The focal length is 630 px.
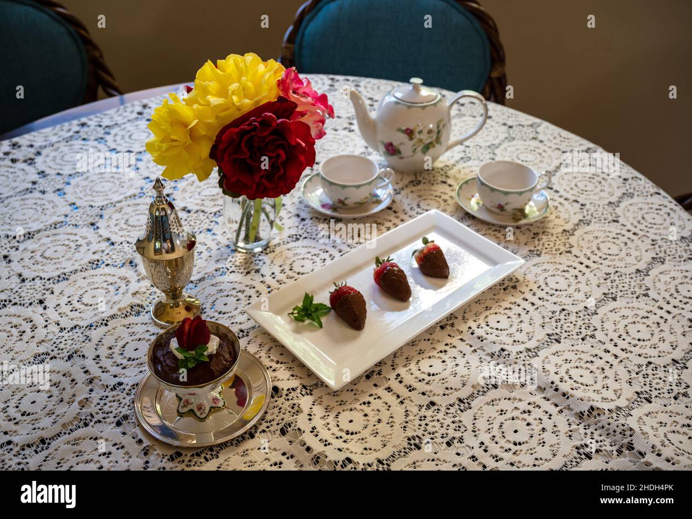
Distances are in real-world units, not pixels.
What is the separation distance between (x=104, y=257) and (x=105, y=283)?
3.0 inches

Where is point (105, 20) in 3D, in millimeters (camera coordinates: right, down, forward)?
(-905, -897, 2367)

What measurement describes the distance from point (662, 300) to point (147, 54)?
212 cm

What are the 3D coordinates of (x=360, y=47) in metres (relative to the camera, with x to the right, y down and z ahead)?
(0.04, -0.62, 1.84)

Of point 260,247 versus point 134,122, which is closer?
point 260,247

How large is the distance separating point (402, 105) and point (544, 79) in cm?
143

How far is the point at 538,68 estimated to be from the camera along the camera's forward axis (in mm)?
2479

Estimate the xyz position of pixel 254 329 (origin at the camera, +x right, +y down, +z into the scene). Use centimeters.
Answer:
(-15, 11, 100)

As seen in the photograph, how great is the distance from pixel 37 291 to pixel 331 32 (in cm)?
115

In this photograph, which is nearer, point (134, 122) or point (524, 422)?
point (524, 422)

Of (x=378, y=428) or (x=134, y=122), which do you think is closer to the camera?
(x=378, y=428)

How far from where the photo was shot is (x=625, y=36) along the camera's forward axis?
2.34 m

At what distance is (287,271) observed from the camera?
111 centimetres

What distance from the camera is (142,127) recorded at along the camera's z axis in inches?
58.0

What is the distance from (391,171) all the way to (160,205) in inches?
22.6

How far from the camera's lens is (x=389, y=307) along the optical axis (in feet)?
3.40

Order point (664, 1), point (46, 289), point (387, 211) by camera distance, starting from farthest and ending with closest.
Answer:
point (664, 1)
point (387, 211)
point (46, 289)

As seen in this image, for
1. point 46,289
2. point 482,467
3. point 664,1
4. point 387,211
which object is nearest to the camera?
point 482,467

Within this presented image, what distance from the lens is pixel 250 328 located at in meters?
1.00

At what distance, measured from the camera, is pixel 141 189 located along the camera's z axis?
129cm

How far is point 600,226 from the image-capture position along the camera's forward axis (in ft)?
4.05

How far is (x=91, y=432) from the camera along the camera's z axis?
829 mm

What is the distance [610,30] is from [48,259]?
7.01 ft
